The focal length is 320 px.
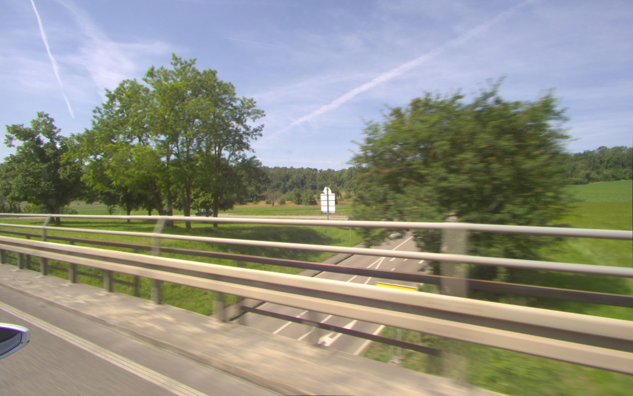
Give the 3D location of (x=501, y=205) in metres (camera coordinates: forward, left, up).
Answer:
(10.86, -6.20, -0.03)

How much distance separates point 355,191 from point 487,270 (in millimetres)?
7991

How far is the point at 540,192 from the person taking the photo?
10726 millimetres

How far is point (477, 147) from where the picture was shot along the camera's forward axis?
31.6 feet

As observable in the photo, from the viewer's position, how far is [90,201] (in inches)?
1911

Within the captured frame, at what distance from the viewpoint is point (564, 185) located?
9.92m

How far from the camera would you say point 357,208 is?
1321cm

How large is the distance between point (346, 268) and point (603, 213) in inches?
1527

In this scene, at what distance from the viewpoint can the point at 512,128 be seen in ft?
34.5

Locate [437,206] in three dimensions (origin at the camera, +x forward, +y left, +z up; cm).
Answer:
(1034, -385, -6)

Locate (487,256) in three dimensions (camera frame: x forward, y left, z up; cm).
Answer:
(948, -499, -149)

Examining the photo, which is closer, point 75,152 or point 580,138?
point 580,138

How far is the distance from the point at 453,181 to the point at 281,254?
24.4 m

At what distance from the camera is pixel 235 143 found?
130 feet

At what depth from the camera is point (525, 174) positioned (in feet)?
37.1

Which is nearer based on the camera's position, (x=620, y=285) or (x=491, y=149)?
(x=491, y=149)

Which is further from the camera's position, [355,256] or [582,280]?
[355,256]

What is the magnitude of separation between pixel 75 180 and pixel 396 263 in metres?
38.4

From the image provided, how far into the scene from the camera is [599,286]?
39.5 feet

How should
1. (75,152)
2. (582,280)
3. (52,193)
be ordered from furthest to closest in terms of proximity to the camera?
(52,193)
(75,152)
(582,280)

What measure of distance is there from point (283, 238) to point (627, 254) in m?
27.7

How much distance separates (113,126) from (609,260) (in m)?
36.2

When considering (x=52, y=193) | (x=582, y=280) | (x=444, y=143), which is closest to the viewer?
(x=444, y=143)
